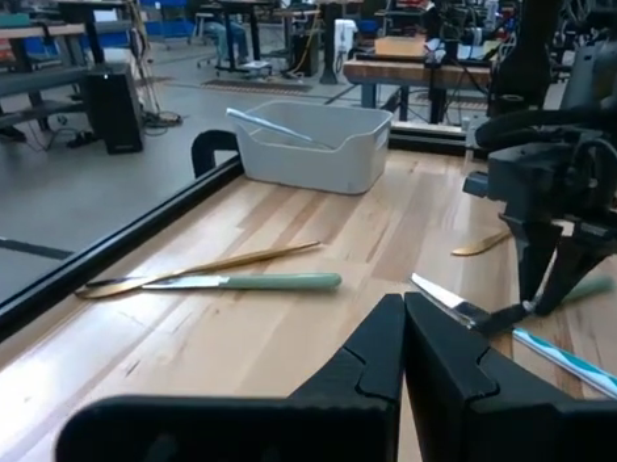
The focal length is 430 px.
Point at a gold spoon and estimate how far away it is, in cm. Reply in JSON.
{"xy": [112, 289], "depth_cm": 36.5}
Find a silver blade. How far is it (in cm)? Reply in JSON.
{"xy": [474, 314], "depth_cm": 34.9}
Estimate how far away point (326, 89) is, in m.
4.449
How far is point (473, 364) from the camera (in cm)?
6.8
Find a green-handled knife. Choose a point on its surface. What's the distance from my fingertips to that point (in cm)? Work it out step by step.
Where the fingertips would meet: pixel (407, 314), depth ~ 11.0 cm
Green-handled knife: pixel (319, 281), depth ~ 36.9 cm
Forward = object depth - fingertip depth = 36.9 - 11.0 = 25.9 cm
Right of the fingertips ~ -5.2 cm
Down from the fingertips ~ 1.7 cm
Distance = sqrt(forward**2 + right**2 + down**2) = sqrt(25.9**2 + (-5.2)**2 + 1.7**2) = 26.5 cm
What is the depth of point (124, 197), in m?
2.577
